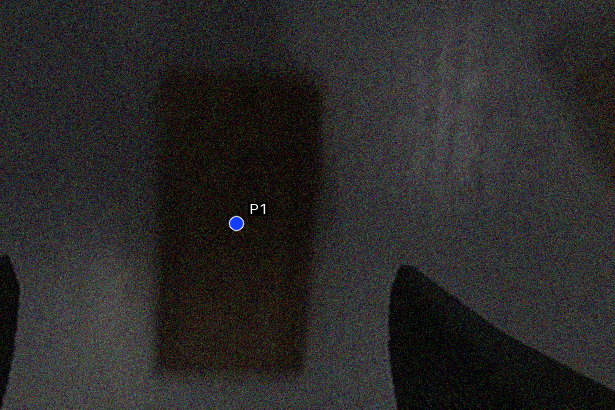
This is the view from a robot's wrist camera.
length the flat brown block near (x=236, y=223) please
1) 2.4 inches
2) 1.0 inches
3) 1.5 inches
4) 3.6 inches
1)
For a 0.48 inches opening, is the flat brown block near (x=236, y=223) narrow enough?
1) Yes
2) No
2)
